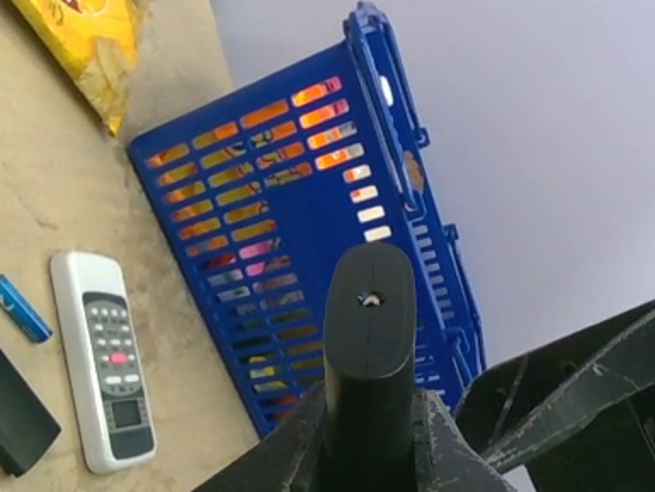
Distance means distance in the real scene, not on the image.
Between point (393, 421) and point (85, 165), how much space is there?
435mm

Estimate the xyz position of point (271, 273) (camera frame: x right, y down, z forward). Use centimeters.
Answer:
(-4.4, 2.3, 54.8)

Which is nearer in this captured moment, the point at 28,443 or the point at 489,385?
the point at 489,385

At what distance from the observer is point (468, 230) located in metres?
0.81

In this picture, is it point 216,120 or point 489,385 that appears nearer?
point 489,385

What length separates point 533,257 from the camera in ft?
2.58

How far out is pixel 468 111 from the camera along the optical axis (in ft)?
2.67

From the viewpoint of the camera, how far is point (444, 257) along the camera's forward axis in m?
0.77

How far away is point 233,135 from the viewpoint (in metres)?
0.52

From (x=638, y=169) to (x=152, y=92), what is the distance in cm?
54.1

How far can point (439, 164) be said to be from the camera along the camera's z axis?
82.0cm

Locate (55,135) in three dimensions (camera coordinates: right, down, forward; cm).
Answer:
(-17.6, -7.1, 46.3)

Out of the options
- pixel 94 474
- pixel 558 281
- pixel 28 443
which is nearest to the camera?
pixel 28 443

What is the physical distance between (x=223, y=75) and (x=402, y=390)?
2.505 ft

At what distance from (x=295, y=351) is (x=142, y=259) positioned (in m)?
0.14

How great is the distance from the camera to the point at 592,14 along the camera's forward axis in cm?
77.6

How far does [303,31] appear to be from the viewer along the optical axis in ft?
2.86

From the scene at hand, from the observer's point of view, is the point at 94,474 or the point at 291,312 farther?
the point at 291,312

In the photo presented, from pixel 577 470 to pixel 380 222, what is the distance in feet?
1.00

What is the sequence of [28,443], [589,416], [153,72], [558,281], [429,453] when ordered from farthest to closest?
[558,281]
[153,72]
[28,443]
[589,416]
[429,453]

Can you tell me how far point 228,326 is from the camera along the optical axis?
57.8 centimetres

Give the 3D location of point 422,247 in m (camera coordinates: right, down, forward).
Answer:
(0.113, 0.002, 0.775)

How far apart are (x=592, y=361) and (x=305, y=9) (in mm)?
766
